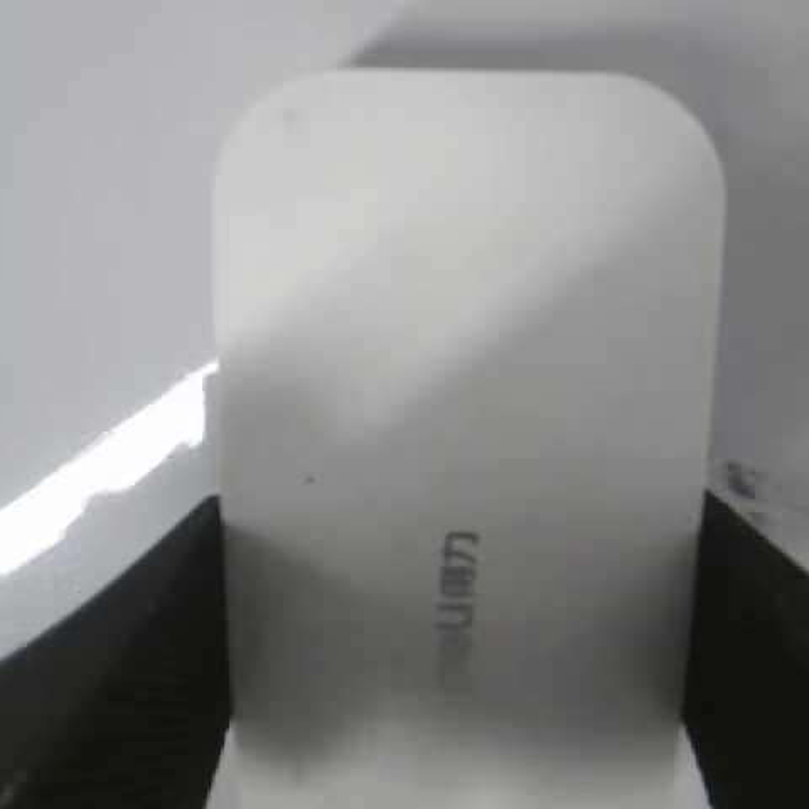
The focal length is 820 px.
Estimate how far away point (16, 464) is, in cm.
15.4
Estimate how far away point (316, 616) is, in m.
0.105
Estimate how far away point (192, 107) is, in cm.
13.6
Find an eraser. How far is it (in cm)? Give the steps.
Pixel: (466, 437)
Edges: (221, 439), (707, 439)
Size in pixels = 707 - 221 = 486 px
Actual size ≈ 6.0 cm
Depth = focal length × actual size / size in pixels = 820 × 6.0 / 486 = 10.1 cm
